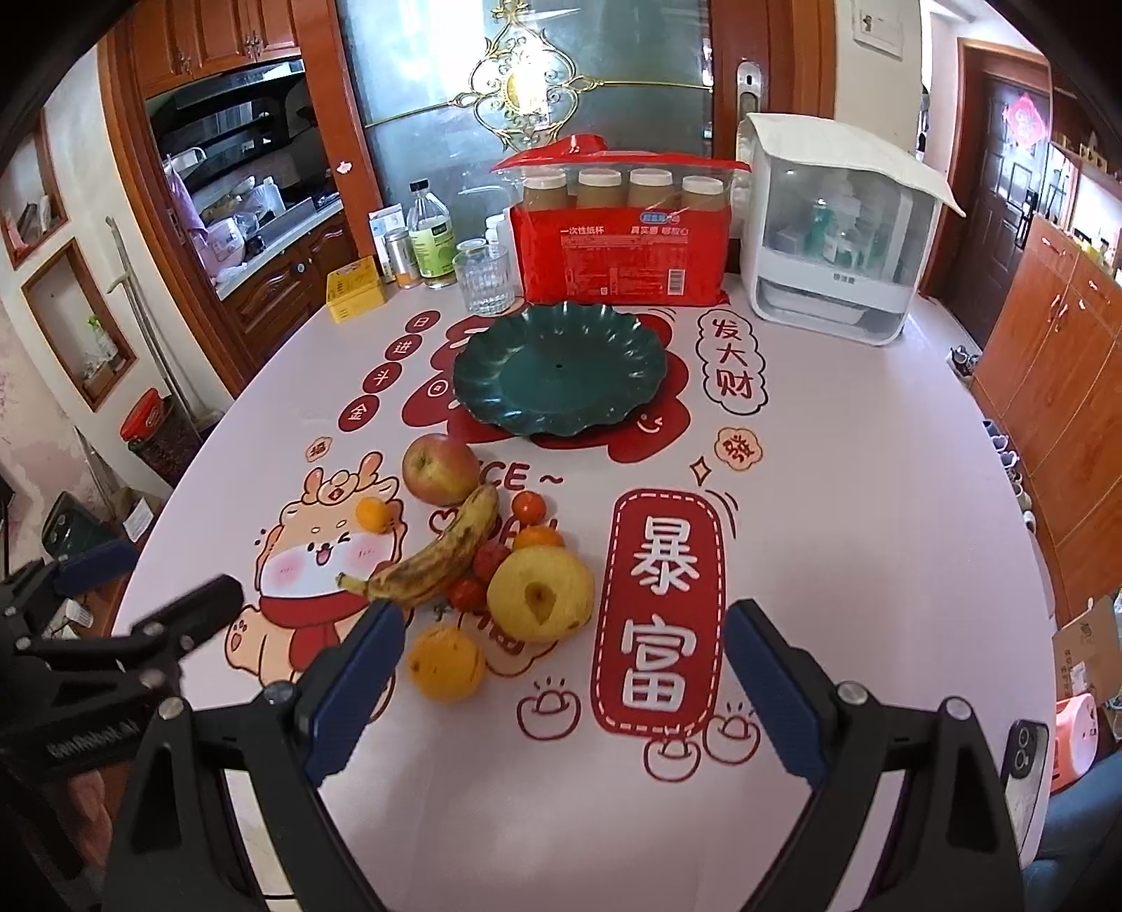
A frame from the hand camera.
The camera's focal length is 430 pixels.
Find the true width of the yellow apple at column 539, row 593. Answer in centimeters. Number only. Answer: 7.0
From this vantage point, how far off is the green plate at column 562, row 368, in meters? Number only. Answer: 0.477
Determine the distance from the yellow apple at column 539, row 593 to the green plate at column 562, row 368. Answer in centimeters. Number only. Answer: 28.9
